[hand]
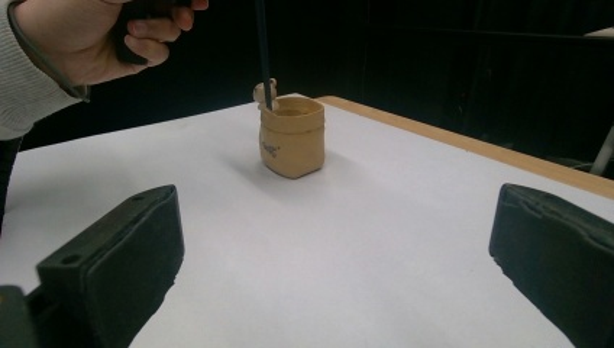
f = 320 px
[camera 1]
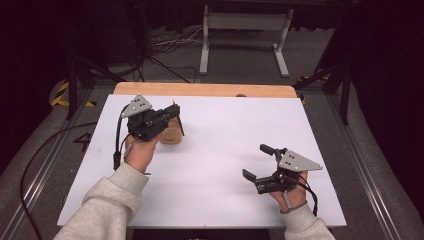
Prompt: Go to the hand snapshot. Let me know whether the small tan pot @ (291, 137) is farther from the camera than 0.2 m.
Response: yep

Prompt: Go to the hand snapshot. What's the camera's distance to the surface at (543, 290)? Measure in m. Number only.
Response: 0.071

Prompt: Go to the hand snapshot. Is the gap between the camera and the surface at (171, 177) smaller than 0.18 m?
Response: nope

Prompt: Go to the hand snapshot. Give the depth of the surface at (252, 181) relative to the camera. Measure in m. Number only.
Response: 0.368

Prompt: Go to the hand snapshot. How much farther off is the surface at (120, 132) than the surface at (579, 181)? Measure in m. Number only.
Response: 0.125

